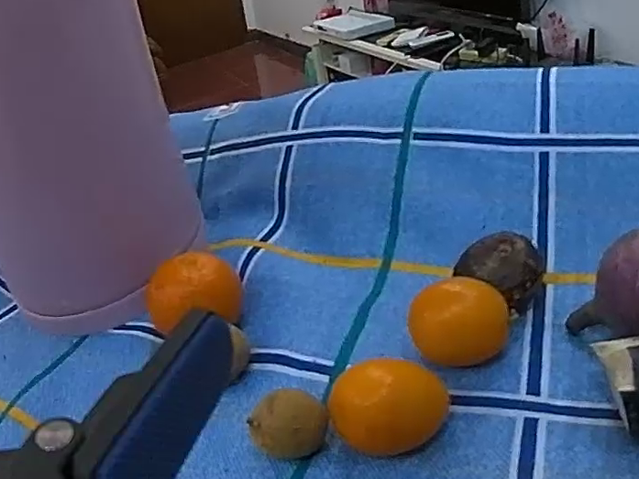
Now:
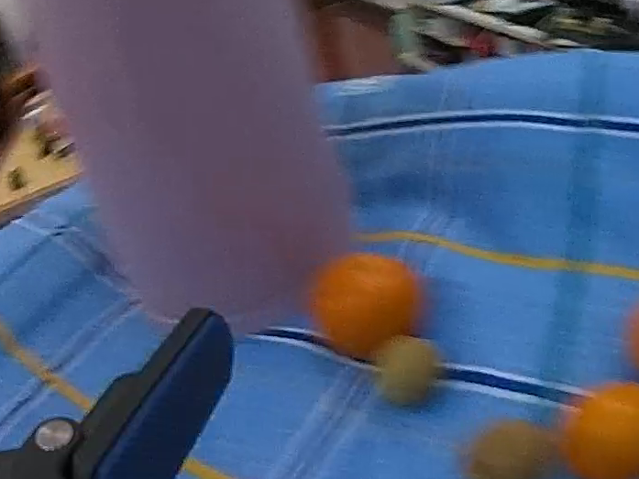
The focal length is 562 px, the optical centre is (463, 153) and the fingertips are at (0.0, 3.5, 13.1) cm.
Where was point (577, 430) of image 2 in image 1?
[335, 399]
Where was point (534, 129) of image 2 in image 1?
[360, 143]
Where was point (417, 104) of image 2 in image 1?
[264, 126]
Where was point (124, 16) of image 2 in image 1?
out of view
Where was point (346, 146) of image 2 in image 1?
[202, 166]
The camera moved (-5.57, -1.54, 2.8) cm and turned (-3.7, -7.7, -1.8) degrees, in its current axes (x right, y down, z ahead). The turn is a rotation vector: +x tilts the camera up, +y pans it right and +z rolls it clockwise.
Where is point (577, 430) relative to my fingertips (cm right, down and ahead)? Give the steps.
Same point in image 1: (335, 399)
Lens distortion: too large to triangulate
Depth ≈ 16.0 cm
Right of the camera ≈ 3.6 cm
Down from the camera ≈ 8.8 cm
From the fingertips = (right, down, depth) - fingertips = (3.6, 8.8, 16.0) - (0.0, 3.5, 13.1) = (3.6, 5.3, 2.9) cm
Between the fingers? no
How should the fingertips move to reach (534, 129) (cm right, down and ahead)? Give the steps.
Same point in image 1: (360, 143)
Lens distortion: small
Without the rotation = (360, 143) rotated by (3.7, 7.7, 1.8) degrees = (437, 105)
Shift in x = 437 - 534 = -97 px
Pixels from centre = 437 - 463 = -26 px
Depth = (focal length · move right - pixels from centre · move ahead) / shift = (562 · (-5.57) - (-26) · 2.8) / (-97) = (-3130.34 - (-72.8)) / (-97) = -3057.54 / (-97) = 31.5 cm
Right of the camera = (x - centre x) · depth / focal length = (534 - 463) · 31.5 / 562 = 4.0 cm
Down from the camera = (y - centre y) · depth / focal length = (129 - 153) · 31.5 / 562 = -1.3 cm
From the fingertips = (right, down, depth) - fingertips = (4.0, -1.3, 31.5) - (0.0, 3.5, 13.1) = (4.0, -4.8, 18.4) cm
Between the fingers? no
